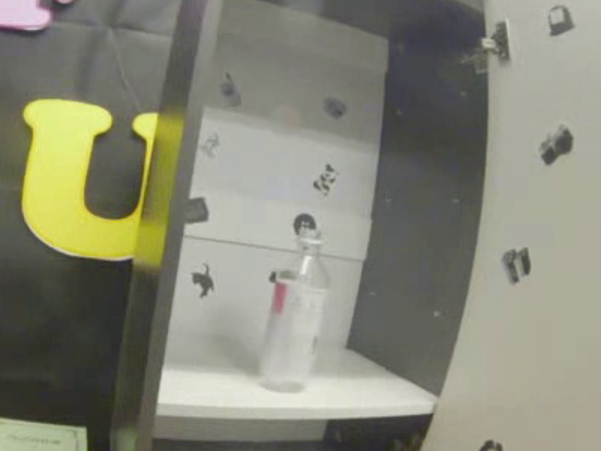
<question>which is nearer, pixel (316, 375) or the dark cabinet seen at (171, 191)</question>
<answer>dark cabinet seen at (171, 191)</answer>
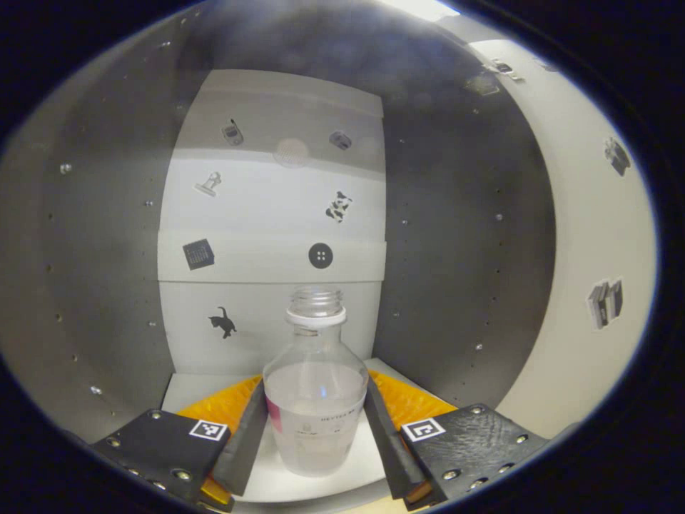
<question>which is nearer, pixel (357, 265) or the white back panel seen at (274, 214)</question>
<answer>white back panel seen at (274, 214)</answer>
